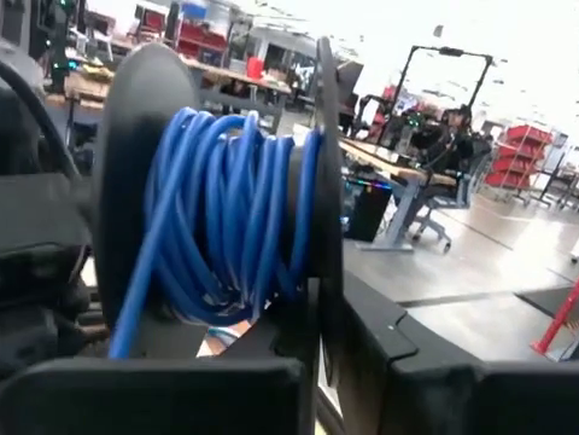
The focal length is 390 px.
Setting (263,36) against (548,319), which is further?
(263,36)

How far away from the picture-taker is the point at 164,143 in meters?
0.094

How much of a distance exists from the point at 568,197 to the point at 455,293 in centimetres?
336.7

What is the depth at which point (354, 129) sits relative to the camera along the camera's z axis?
374.6cm

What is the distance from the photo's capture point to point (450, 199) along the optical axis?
3568 mm

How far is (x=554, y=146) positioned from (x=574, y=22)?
1493mm

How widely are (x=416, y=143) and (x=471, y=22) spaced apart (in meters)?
2.249

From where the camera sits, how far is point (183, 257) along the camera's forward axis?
91 millimetres

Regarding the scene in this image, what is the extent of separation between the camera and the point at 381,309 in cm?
7.5

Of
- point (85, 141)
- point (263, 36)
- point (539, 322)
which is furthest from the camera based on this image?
point (263, 36)

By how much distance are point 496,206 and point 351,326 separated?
6.525 metres

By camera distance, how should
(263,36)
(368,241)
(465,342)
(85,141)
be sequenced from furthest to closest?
(263,36), (368,241), (465,342), (85,141)

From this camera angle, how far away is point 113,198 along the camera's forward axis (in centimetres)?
8.2

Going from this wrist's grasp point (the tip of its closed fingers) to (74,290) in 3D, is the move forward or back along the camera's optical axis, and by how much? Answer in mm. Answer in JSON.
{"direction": "forward", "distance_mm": 64}

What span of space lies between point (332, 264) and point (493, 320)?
10.117 feet

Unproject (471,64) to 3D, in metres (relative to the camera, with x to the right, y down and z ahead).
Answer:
(1.641, -1.380, 3.489)

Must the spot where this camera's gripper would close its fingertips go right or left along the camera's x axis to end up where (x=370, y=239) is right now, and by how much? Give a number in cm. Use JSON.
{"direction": "right", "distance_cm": 71.6}

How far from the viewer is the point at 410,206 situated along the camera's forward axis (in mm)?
3330

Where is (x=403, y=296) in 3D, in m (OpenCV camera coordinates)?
(0.784, 0.543, 2.683)

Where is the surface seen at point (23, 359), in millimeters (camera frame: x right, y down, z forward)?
(-106, 57, 152)

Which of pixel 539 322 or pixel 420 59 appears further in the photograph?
pixel 420 59

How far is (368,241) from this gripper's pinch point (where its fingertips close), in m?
3.442

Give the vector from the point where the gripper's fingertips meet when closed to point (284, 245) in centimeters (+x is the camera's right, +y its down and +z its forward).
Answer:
(-1.0, -1.1, -1.8)

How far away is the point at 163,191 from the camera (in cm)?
8.8

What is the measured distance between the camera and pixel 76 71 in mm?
2168

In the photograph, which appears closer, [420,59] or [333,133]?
[333,133]

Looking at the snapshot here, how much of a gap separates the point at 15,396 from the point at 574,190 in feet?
20.886
